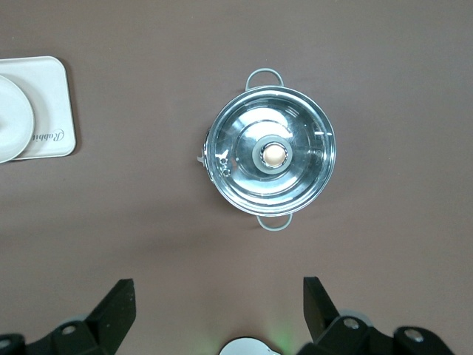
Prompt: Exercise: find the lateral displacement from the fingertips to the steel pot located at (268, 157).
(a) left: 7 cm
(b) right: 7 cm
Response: (b)

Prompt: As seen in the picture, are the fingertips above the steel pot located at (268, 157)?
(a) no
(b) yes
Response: (a)

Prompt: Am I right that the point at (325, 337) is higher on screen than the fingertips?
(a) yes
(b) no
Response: (b)

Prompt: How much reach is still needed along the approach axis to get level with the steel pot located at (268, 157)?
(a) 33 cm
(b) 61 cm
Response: (a)

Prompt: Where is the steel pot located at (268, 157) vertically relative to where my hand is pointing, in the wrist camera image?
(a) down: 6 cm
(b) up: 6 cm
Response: (b)

